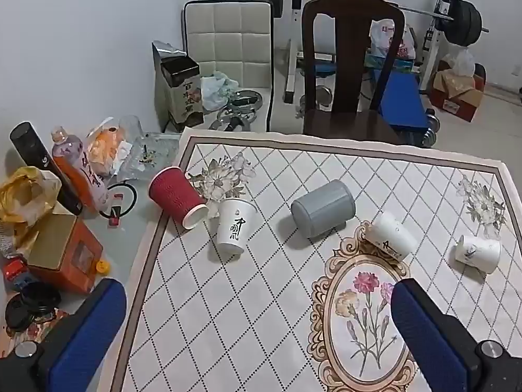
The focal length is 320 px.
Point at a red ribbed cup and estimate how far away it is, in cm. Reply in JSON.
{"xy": [177, 196], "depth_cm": 62.2}
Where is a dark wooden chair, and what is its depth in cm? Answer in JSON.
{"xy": [352, 67], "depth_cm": 125.4}
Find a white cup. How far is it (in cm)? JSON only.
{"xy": [391, 236], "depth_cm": 56.1}
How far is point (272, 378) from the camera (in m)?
0.463
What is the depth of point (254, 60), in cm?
141.8
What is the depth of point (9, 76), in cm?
47.5
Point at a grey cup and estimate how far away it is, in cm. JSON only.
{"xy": [323, 208], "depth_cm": 58.5}
